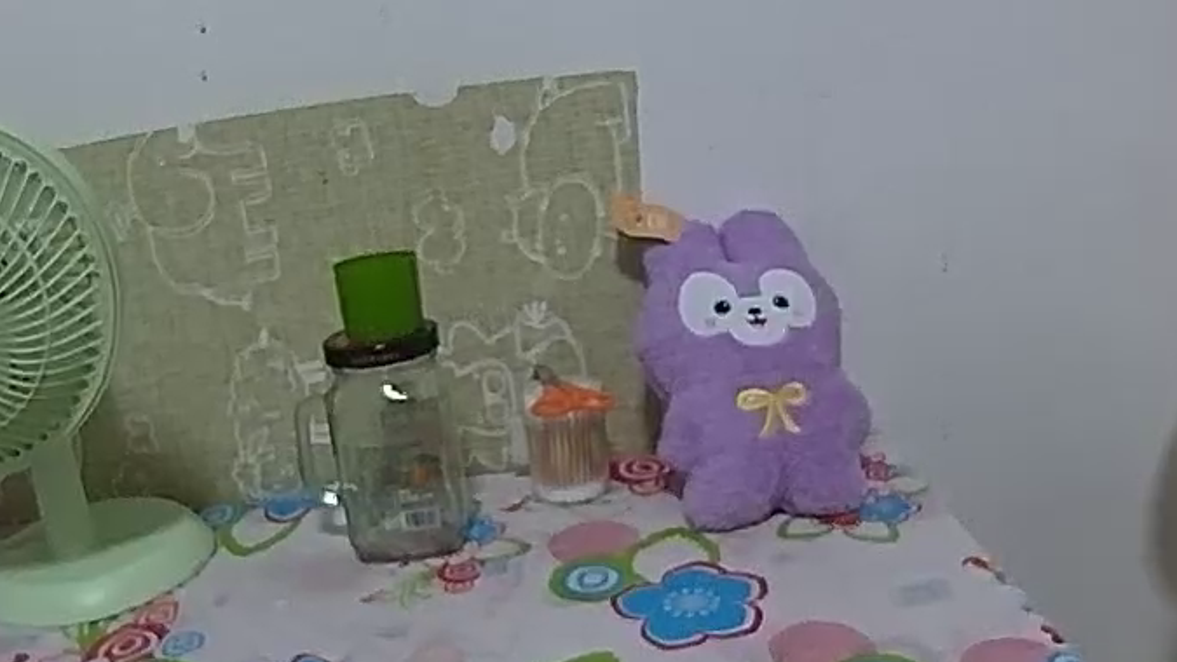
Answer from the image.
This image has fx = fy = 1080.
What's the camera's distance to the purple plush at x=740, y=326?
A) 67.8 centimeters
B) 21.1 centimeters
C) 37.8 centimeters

A

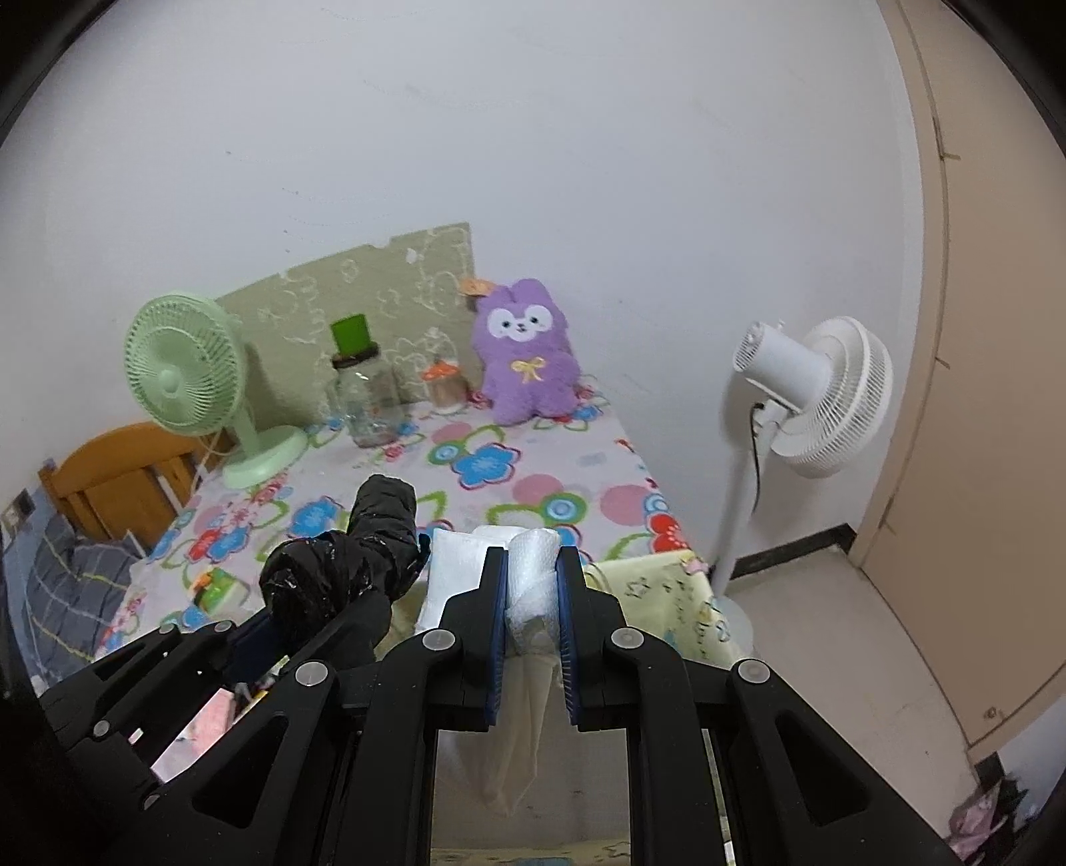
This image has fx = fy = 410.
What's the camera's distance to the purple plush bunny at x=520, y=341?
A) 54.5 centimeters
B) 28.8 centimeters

A

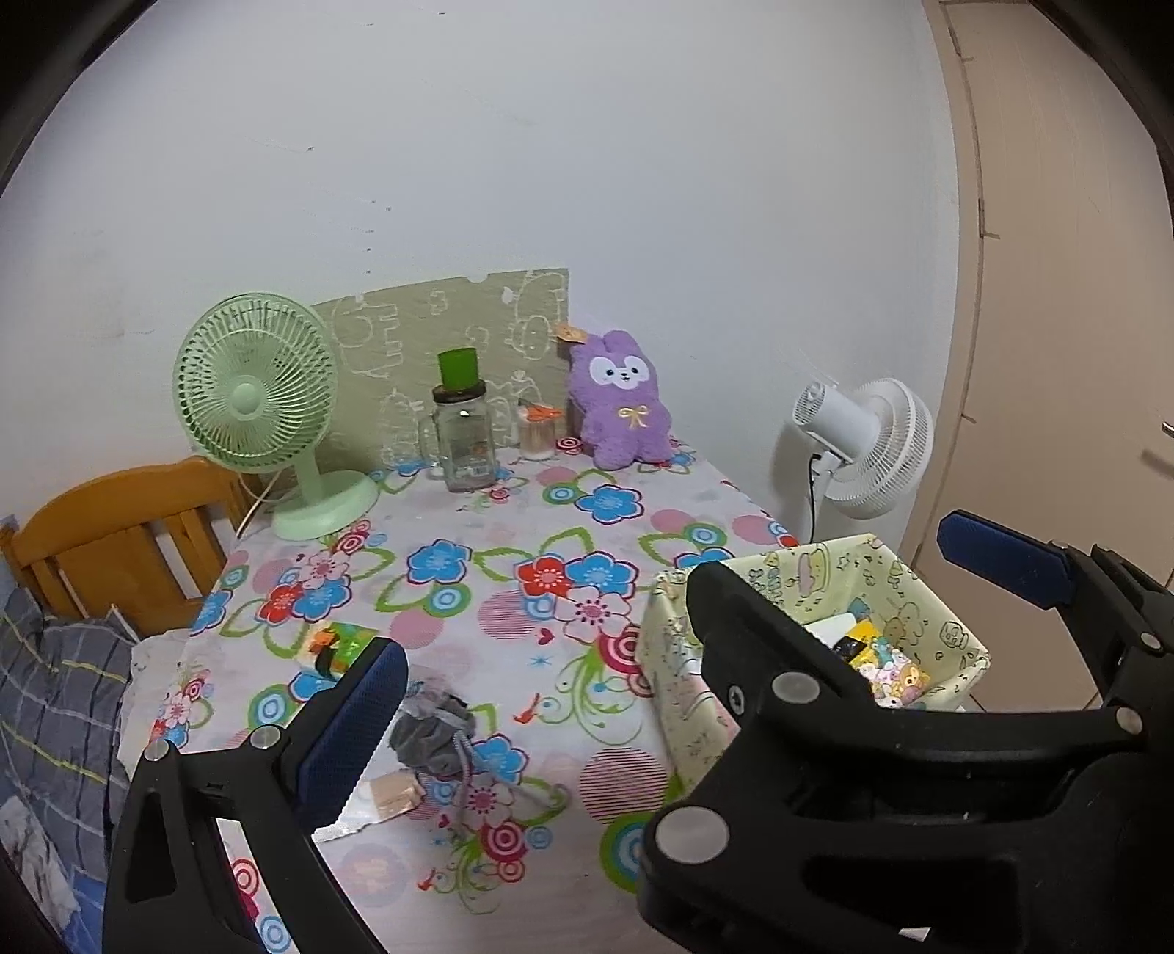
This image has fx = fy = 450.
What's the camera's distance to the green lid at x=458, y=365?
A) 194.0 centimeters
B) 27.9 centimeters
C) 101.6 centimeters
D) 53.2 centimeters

D

